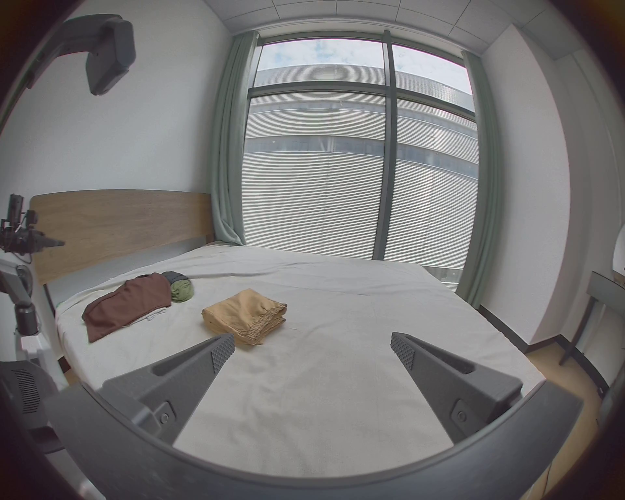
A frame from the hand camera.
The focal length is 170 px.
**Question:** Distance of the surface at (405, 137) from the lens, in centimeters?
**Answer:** Somewhere near 121 centimeters.

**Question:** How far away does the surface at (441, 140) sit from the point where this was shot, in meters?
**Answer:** Somewhere near 1.15 meters.

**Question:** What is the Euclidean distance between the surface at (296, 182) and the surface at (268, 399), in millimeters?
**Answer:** Just about 1497 millimeters.

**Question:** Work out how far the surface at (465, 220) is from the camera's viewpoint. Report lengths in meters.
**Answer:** I'd estimate 1.23 meters.

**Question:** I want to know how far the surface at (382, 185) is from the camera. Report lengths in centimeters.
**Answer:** The camera is 136 centimeters from the surface at (382, 185).

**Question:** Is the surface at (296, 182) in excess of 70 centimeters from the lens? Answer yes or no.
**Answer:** Yes

